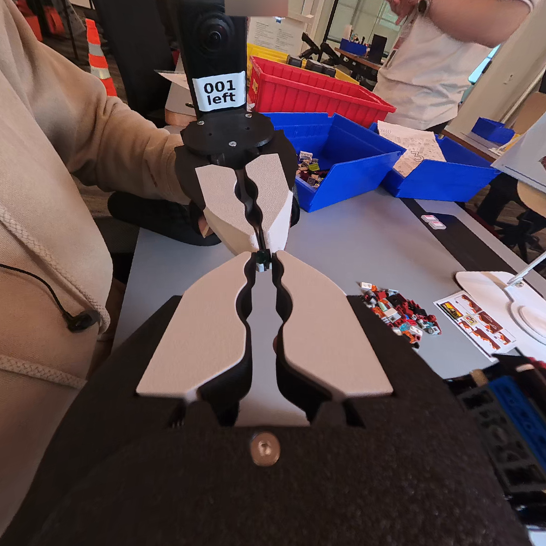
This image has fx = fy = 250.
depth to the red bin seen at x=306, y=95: 69.5 cm.
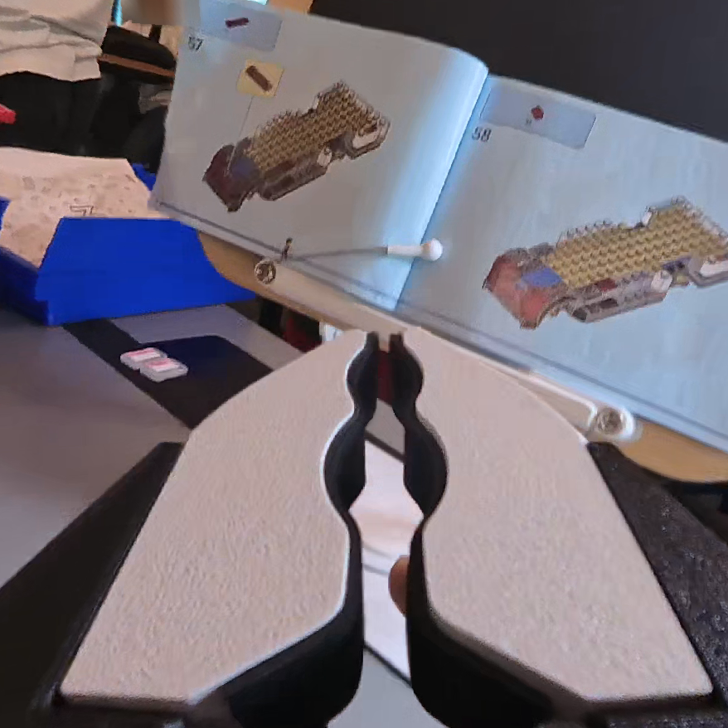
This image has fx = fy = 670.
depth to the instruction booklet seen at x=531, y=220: 31.7 cm.
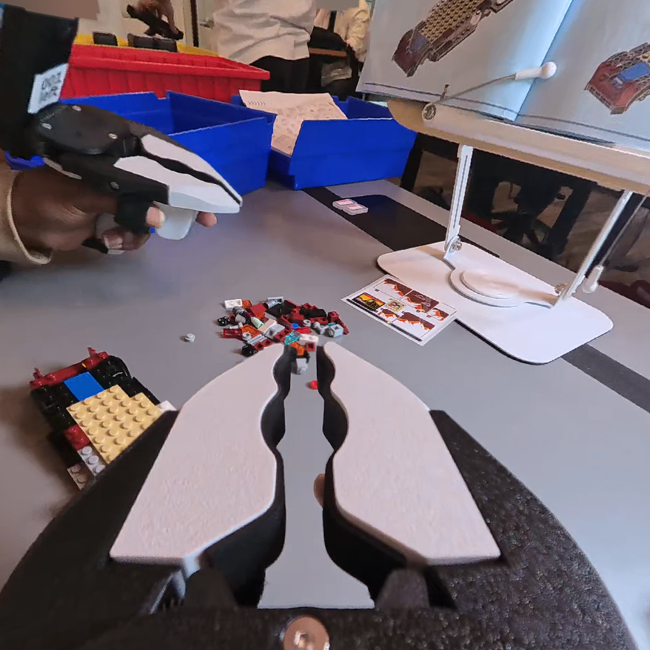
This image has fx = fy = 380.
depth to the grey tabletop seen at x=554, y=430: 28.8 cm.
